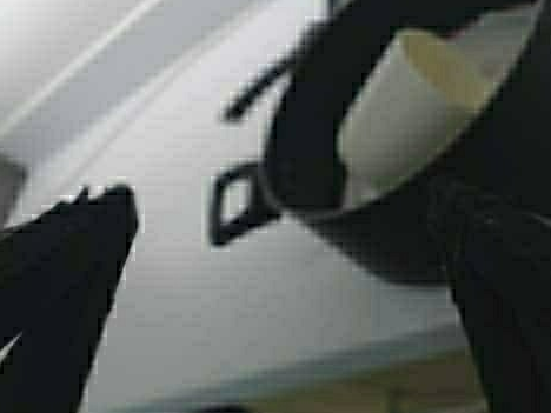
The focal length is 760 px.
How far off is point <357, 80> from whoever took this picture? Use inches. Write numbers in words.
Twenty-three inches.
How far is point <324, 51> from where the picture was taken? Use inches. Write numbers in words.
Twenty-two inches.
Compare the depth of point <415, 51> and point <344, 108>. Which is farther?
Point <344, 108>.
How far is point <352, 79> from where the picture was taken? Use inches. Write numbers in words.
Twenty-three inches.
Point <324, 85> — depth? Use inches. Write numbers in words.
Twenty-three inches.
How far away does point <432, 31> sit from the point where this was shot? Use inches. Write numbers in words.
Twenty-three inches.
